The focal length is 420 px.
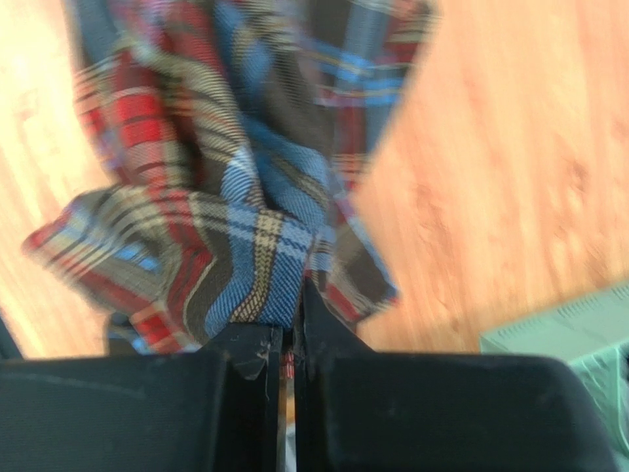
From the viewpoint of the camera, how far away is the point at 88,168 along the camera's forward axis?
12.09 inches

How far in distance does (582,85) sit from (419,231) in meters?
0.235

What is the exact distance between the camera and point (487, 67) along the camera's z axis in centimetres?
40.5

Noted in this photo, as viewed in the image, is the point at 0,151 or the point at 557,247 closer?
the point at 0,151

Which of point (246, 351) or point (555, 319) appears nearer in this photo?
point (246, 351)

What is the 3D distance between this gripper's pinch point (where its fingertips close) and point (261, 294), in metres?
0.038

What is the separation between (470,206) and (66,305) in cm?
37.5

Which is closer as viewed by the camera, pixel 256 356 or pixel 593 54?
pixel 256 356

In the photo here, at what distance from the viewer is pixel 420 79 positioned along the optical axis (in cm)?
38.5

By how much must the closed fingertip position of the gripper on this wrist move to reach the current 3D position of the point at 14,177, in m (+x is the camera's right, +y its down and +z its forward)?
(-0.209, -0.059, 0.143)

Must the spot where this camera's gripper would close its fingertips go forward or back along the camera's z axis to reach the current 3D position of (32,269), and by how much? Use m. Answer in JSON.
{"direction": "forward", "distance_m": 0.157}

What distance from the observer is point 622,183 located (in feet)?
1.609

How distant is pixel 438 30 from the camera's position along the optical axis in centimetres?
38.2

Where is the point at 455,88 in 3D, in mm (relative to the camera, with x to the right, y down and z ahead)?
(130, -137, 398)

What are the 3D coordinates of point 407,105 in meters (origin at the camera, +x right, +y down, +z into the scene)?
(0.084, -0.118, 0.385)

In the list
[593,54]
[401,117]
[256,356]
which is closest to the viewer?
[256,356]

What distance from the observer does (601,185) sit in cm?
48.0

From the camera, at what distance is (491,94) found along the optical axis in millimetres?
412

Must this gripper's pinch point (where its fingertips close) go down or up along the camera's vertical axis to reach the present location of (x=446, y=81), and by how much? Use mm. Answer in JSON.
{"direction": "up", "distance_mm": 159}

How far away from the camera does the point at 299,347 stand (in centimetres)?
8.5

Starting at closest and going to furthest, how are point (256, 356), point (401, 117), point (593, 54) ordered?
point (256, 356)
point (401, 117)
point (593, 54)

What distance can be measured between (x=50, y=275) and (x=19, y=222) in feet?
0.147

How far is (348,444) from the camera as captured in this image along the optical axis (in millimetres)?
31

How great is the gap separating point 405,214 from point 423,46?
151 mm

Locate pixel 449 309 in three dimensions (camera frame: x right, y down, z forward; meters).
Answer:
(0.138, 0.076, 0.442)

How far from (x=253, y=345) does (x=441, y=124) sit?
0.365m

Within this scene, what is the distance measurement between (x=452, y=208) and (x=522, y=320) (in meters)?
0.156
